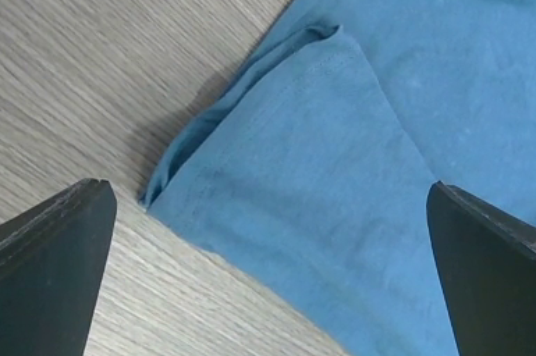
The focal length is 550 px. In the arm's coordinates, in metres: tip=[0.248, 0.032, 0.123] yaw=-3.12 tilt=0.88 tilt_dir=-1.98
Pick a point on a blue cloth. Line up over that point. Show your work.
Blue cloth: at (496, 43)
Spot straight below the gripper: (168, 145)
Error right in the picture: about 0.206 m
Error up in the picture: about 0.049 m
Picture right, in the arm's axes = (cos(yaw), sin(yaw)) = (cos(-3.12), sin(-3.12)) = (-1.000, -0.022)
Picture up, in the arm's axes = (-sin(yaw), cos(yaw)) = (0.022, -1.000)
Move = error right * picture right + error up * picture up = 0.206 * (-1.000, -0.022) + 0.049 * (0.022, -1.000) = (-0.205, -0.054) m
New position = tip + move = (0.248, 0.032) + (-0.205, -0.054) = (0.043, -0.022) m
Length of the move = sqrt((-0.205)^2 + (-0.054)^2) = 0.212 m
Already lined up (within 0.02 m)? 0.212 >= 0.02, so no
